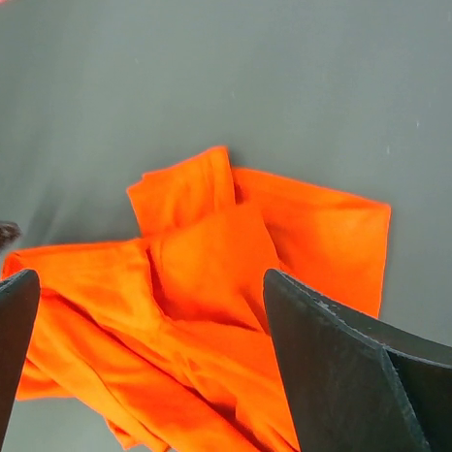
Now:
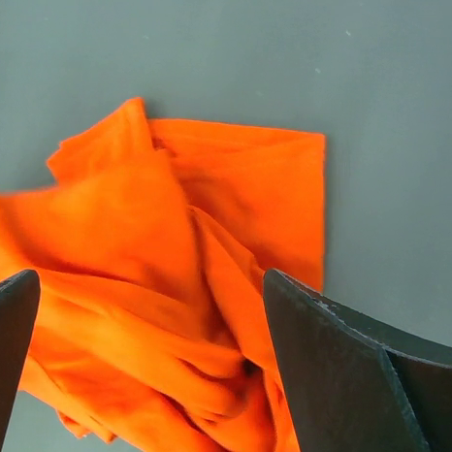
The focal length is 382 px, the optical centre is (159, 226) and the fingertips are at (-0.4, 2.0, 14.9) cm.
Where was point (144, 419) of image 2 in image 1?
[205, 437]
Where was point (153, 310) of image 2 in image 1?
[233, 342]
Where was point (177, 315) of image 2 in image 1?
[258, 347]
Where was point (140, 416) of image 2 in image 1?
[201, 434]
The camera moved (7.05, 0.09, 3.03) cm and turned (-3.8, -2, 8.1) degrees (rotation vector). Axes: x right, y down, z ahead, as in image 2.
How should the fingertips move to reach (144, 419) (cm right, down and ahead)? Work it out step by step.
Same point in image 1: (205, 437)
Lens distortion: small
With the camera's turn undone = (205, 437) rotated by (3.8, 2, -8.1) degrees = (244, 397)
Parallax in x = 244 - 144 = 100 px
Pixels from centre = 244 - 159 = 85 px
Depth = (focal length * move right - pixels from centre * move ahead) / parallax = (382 * 7.05 - 85 * 3.03) / 100 = (2693.1 - 257.55) / 100 = 2435.55 / 100 = 24.4 cm
Right of the camera = (x - centre x) * depth / focal length = (144 - 159) * 24.4 / 382 = -1.0 cm
Down from the camera = (y - centre y) * depth / focal length = (419 - 226) * 24.4 / 382 = 12.3 cm
From the fingertips = (right, down, depth) - fingertips = (-1.0, 12.3, 24.4) - (-0.4, 2.0, 14.9) = (-0.6, 10.3, 9.5) cm
Between the fingers? no
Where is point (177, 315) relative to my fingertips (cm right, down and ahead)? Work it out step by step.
Same point in image 1: (258, 347)
Lens distortion: small
With the camera's turn undone = (258, 347) rotated by (3.8, 2, -8.1) degrees = (285, 305)
Parallax in x = 285 - 177 = 108 px
Pixels from centre = 285 - 159 = 126 px
Depth = (focal length * move right - pixels from centre * move ahead) / parallax = (382 * 7.05 - 126 * 3.03) / 108 = (2693.1 - 381.78) / 108 = 2311.32 / 108 = 21.4 cm
Right of the camera = (x - centre x) * depth / focal length = (177 - 159) * 21.4 / 382 = 1.0 cm
Down from the camera = (y - centre y) * depth / focal length = (315 - 226) * 21.4 / 382 = 5.0 cm
From the fingertips = (right, down, depth) - fingertips = (1.0, 5.0, 21.4) - (-0.4, 2.0, 14.9) = (1.4, 3.0, 6.5) cm
Between the fingers? no
